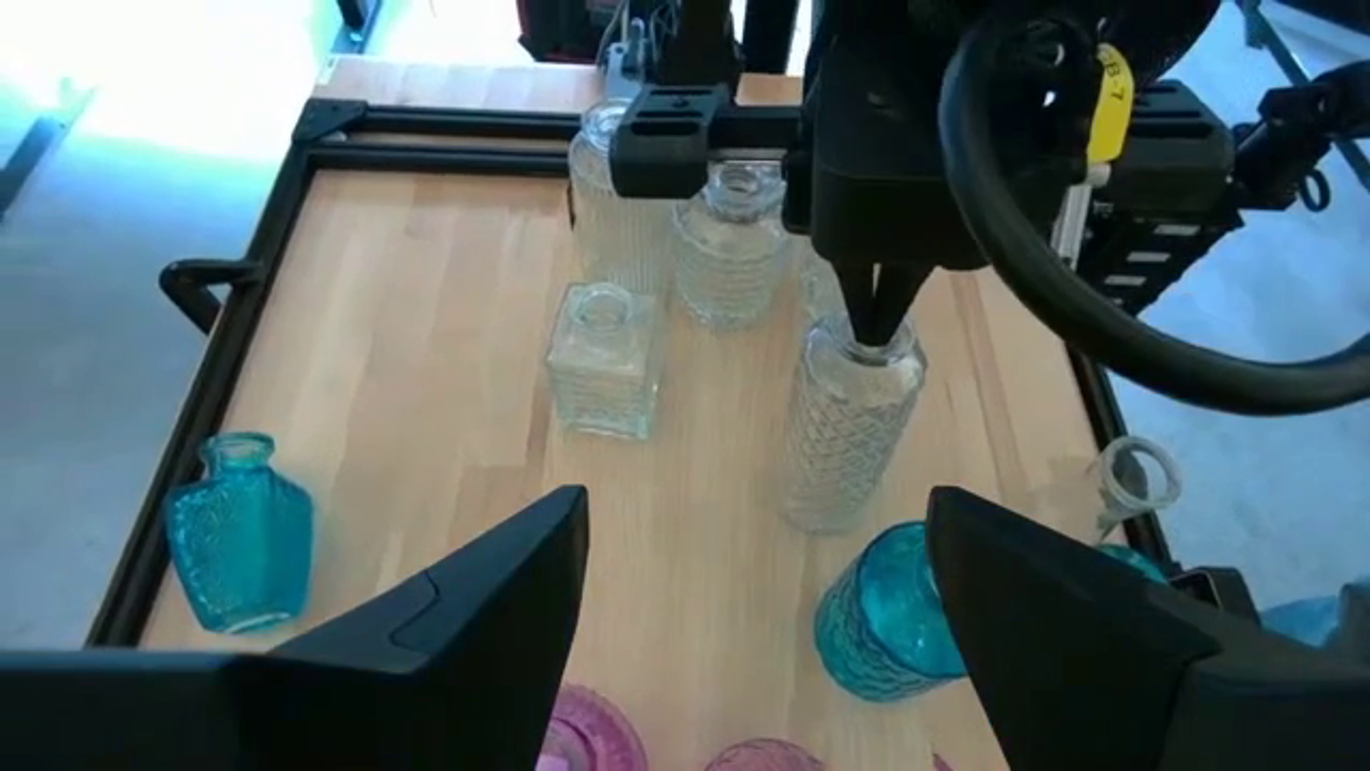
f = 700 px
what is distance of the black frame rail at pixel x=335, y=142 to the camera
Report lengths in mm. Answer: 675 mm.
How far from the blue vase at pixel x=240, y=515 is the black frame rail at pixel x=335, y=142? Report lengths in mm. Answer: 400 mm.
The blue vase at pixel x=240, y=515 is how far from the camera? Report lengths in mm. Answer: 448 mm.
